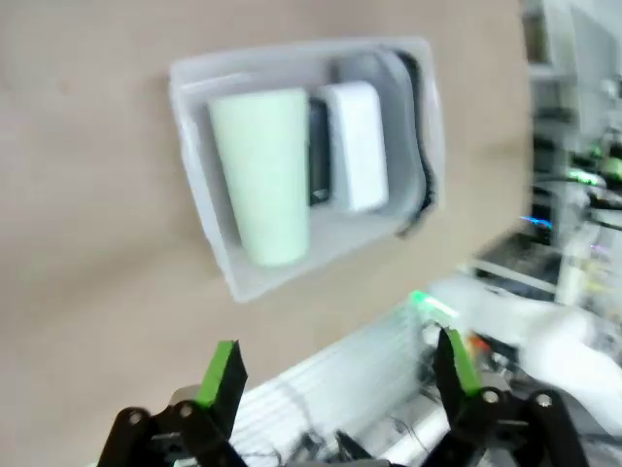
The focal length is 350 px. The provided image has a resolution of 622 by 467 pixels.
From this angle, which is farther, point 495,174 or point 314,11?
point 495,174

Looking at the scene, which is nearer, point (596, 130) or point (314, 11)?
point (314, 11)

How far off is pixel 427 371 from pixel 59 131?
1044 millimetres

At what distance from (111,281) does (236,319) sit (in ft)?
0.511

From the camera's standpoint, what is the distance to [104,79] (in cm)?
25.6

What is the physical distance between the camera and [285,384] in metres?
0.683

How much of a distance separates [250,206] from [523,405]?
10.73 inches

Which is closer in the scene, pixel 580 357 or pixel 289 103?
pixel 289 103

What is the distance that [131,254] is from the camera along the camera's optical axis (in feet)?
1.044

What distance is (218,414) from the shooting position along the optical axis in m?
0.102

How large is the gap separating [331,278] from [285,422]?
1.386 feet

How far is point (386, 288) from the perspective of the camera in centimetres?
55.1

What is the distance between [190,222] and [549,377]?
0.672 metres

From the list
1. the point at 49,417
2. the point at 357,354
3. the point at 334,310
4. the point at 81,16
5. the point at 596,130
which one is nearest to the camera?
the point at 81,16

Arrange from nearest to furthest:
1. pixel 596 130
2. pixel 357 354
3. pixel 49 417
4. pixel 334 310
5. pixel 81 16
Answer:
pixel 81 16
pixel 49 417
pixel 334 310
pixel 357 354
pixel 596 130

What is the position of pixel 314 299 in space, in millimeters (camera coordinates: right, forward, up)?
(-5, 470, -65)

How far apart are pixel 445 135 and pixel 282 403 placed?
604mm

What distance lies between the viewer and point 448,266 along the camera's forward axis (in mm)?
638

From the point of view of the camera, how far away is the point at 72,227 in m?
0.276

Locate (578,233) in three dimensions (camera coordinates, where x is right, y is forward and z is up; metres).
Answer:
(1.462, 1.593, 0.097)

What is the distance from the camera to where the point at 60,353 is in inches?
11.45

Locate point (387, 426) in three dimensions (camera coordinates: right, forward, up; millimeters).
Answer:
(203, 930, -513)

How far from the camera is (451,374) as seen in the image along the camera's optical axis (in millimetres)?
117
